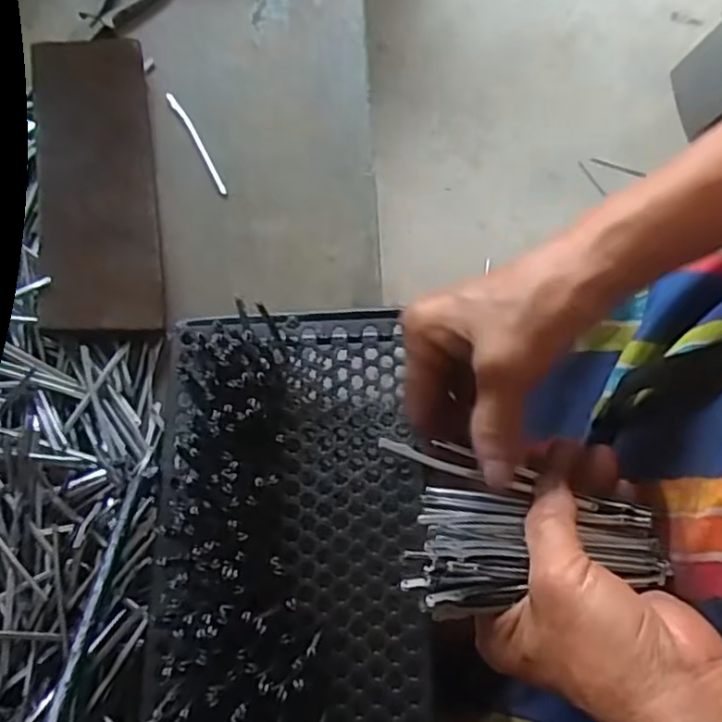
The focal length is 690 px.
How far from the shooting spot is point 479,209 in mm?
1110

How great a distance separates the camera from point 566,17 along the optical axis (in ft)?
4.019

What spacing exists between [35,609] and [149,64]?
1.408ft

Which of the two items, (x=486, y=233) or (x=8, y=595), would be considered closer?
(x=8, y=595)

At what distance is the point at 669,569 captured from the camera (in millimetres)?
311

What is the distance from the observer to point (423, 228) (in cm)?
109.2

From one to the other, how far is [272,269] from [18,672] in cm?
30.3

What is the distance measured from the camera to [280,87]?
1.869 ft

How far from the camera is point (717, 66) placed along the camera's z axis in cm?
109.8

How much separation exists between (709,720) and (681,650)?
0.025 m

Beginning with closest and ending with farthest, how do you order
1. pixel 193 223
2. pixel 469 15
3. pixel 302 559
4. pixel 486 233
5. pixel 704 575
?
pixel 704 575
pixel 302 559
pixel 193 223
pixel 486 233
pixel 469 15

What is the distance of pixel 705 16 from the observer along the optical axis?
3.920 ft

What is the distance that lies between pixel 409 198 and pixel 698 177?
0.839 m

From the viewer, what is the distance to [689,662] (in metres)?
0.259

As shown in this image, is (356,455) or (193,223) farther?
(193,223)

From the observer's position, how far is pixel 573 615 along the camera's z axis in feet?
0.877

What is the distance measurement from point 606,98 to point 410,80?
1.105ft

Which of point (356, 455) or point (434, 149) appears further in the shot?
point (434, 149)

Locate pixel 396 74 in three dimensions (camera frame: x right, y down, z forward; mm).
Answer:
(60, -483, 1163)

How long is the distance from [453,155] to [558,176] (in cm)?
17.4

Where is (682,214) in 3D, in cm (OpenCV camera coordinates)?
(14.1, -6.4, 30.2)

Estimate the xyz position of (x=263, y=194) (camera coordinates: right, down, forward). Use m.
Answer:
(-0.075, -0.128, 0.530)

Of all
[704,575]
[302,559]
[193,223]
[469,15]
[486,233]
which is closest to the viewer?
[704,575]
